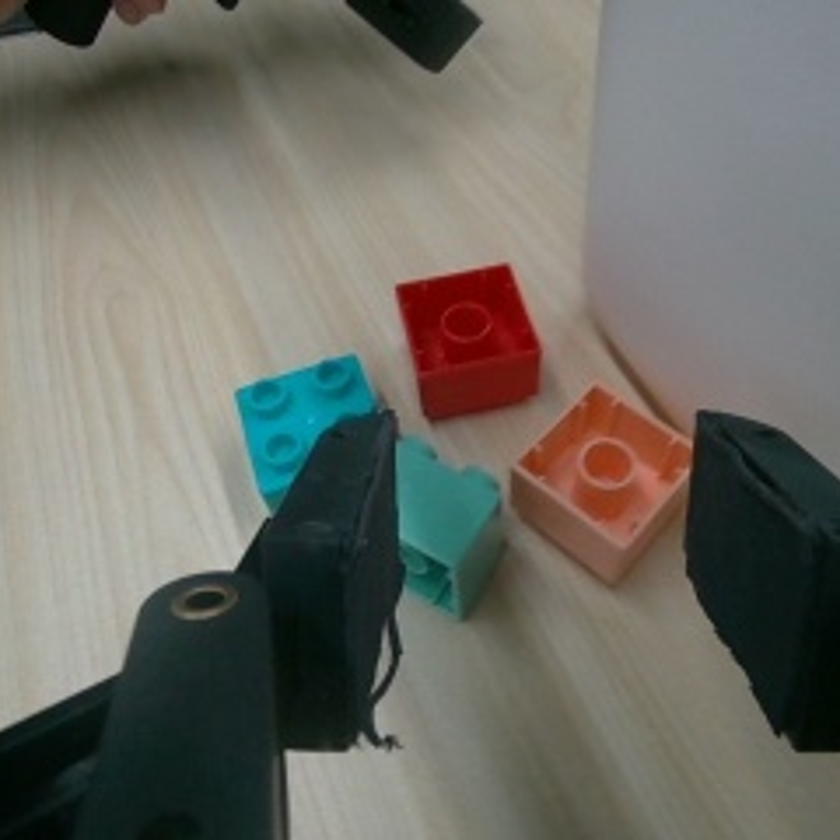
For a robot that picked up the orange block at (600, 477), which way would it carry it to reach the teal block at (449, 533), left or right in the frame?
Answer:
left
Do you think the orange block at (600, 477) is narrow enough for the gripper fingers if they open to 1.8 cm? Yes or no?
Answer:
no
